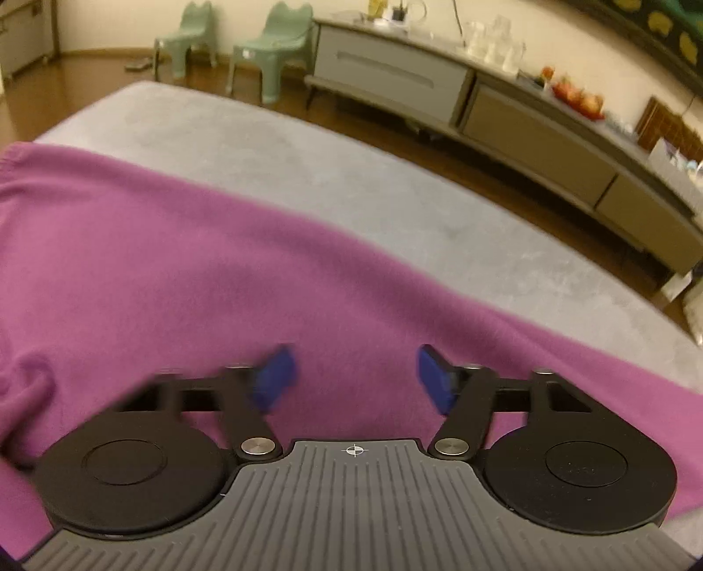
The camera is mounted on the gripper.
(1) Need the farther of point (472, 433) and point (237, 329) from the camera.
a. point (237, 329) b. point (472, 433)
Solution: a
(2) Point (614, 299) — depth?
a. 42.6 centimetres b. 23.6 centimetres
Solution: b
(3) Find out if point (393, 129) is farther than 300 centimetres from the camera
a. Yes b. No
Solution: b
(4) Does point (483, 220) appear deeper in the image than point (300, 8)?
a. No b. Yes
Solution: a
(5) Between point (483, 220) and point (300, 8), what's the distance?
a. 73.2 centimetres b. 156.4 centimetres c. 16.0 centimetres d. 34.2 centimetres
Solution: b
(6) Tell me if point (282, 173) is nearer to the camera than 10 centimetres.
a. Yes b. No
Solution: b
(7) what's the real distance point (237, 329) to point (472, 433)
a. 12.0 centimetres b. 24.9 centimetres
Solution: a
